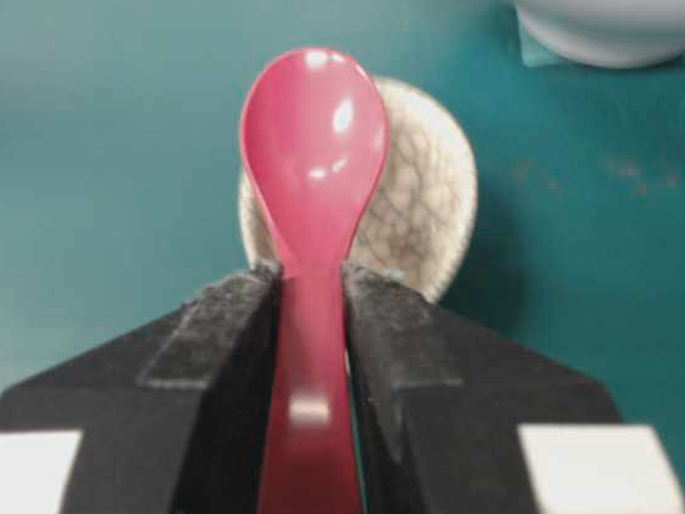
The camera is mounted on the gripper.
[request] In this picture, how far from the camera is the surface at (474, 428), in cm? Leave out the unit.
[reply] 8.1
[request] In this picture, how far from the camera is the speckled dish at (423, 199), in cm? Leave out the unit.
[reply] 22.7
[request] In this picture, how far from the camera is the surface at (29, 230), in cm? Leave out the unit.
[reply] 24.3
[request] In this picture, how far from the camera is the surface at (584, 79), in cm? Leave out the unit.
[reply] 27.3
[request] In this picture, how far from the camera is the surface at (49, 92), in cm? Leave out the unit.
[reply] 27.9
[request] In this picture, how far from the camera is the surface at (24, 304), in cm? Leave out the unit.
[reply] 22.7
